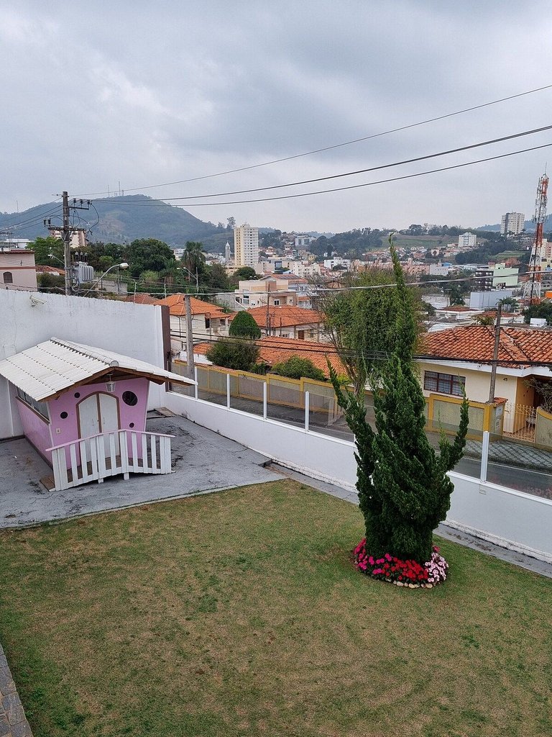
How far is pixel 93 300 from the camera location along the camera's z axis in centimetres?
1523

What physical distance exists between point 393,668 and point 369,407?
5.13 metres

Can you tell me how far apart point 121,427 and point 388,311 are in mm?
15058

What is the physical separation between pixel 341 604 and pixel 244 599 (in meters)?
1.24

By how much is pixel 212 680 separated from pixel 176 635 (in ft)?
2.86

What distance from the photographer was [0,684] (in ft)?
16.6

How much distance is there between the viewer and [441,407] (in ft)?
37.2

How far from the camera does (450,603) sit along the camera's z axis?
712 cm

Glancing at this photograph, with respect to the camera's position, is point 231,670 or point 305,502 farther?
point 305,502

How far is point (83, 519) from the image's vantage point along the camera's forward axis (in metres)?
9.27

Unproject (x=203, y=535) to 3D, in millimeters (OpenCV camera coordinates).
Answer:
(-1186, 2705, 8914)

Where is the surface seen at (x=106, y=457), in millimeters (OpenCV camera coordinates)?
(-3534, 1846, 11398)

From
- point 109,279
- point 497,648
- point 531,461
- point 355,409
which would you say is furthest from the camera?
point 109,279

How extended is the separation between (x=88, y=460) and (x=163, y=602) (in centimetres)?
528

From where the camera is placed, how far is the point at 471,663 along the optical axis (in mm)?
5879

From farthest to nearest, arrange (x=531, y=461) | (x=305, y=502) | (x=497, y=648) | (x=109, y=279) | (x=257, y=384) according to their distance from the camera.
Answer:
(x=109, y=279), (x=257, y=384), (x=305, y=502), (x=531, y=461), (x=497, y=648)

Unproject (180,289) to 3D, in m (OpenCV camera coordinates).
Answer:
(-10.35, -8.56, 59.59)

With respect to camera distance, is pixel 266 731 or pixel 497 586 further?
pixel 497 586

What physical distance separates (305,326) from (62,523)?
42762 millimetres

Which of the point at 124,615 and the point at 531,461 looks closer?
the point at 124,615

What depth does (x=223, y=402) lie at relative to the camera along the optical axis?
15039 millimetres

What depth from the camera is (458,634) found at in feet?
21.1

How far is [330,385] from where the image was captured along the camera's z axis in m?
15.1
